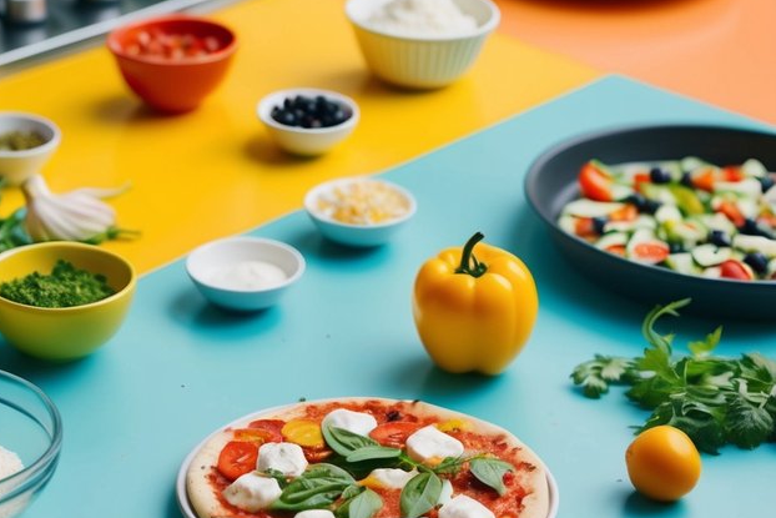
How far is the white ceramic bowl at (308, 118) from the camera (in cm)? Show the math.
Endpoints: (257, 117), (359, 117)
Physical size ≈ 10.2 cm
Size in pixels = 359 - 257 = 102 px
Focal length ≈ 1750 px
Distance = focal length × physical size / size in pixels = 1750 × 10.2 / 102 = 175.0 cm
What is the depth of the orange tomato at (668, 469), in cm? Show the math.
Endpoints: (663, 425), (663, 504)
Physical size ≈ 5.6 cm
Size in pixels = 504 - 425 = 79 px
Distance = focal length × physical size / size in pixels = 1750 × 5.6 / 79 = 124.1 cm
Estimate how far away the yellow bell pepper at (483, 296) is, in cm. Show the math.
Endpoints: (478, 233), (478, 374)
Physical size ≈ 11.1 cm
Size in pixels = 374 - 233 = 141 px
Distance = focal length × physical size / size in pixels = 1750 × 11.1 / 141 = 137.8 cm
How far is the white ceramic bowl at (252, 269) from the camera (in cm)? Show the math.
Endpoints: (185, 267), (305, 267)
Physical size ≈ 10.5 cm
Size in pixels = 305 - 185 = 120 px
Distance = focal length × physical size / size in pixels = 1750 × 10.5 / 120 = 153.1 cm
